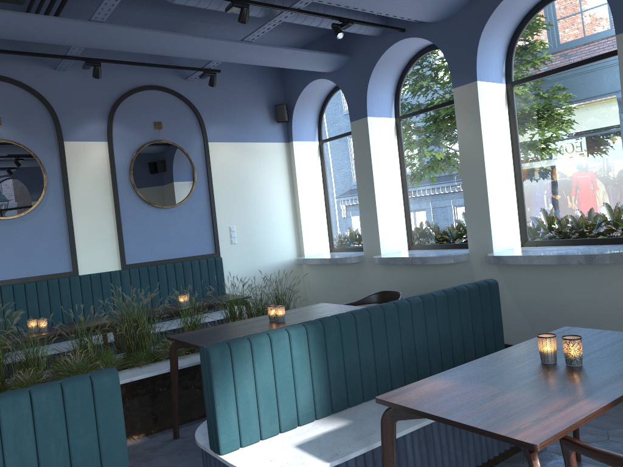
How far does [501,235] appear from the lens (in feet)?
17.6

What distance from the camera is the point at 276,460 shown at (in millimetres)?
2361

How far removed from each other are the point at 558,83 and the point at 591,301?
207 centimetres

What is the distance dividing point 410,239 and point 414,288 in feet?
2.75

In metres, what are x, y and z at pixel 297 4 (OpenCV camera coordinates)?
(-0.13, -2.11, 4.97)

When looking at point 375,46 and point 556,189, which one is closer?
point 556,189

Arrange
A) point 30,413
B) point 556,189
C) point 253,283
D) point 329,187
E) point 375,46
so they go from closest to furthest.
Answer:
point 30,413
point 556,189
point 375,46
point 253,283
point 329,187

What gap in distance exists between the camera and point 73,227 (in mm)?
6107

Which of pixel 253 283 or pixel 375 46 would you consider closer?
pixel 375 46

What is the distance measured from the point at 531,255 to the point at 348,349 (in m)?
2.46

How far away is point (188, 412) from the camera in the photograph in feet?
13.9

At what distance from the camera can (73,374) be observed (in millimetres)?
3993

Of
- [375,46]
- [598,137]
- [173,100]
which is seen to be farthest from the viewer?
[173,100]

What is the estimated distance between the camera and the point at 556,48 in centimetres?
509

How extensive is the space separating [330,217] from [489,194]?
10.4 feet

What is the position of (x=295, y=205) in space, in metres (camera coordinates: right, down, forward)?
(-0.23, -0.41, 7.92)

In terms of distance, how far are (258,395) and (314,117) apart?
597 centimetres

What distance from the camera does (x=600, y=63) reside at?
15.7 feet

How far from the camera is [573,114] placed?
5.02m

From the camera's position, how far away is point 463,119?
5411mm

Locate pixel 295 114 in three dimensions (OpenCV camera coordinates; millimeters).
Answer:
(-224, -1727, 7792)

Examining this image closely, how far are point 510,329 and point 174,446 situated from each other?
3.26 m
